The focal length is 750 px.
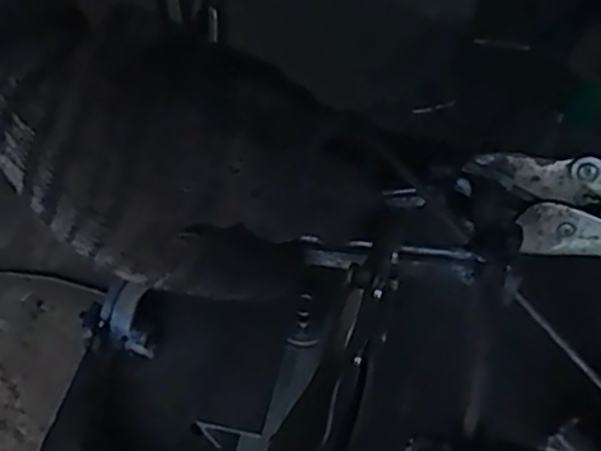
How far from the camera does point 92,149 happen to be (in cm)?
24.5

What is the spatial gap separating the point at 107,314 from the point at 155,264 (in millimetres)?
119

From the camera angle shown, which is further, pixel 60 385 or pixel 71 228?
pixel 60 385

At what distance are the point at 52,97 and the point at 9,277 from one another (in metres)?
1.279

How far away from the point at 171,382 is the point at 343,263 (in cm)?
13.2

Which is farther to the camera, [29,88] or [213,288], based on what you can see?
[213,288]

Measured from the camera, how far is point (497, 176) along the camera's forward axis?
0.312 meters

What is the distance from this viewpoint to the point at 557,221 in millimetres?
313

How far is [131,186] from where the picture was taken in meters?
0.244

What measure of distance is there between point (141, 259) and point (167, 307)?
12.7cm

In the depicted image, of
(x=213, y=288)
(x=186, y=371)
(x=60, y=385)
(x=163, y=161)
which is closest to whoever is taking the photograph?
(x=163, y=161)

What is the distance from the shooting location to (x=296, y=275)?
29.6cm

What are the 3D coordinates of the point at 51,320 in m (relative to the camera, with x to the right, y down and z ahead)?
(-0.453, 0.172, 1.375)

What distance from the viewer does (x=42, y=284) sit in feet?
4.667

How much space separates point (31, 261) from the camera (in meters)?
1.456

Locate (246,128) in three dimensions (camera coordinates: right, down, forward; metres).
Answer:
(-0.018, -0.033, 0.253)

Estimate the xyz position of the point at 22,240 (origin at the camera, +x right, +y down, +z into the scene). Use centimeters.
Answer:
(-54.1, 2.8, 146.8)

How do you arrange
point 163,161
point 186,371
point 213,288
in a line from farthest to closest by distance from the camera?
point 186,371 → point 213,288 → point 163,161

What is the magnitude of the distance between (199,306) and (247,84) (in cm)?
13.9

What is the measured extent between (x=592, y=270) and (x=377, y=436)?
7.24 inches

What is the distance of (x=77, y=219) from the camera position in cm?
25.8

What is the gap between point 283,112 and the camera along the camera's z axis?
26.2 cm
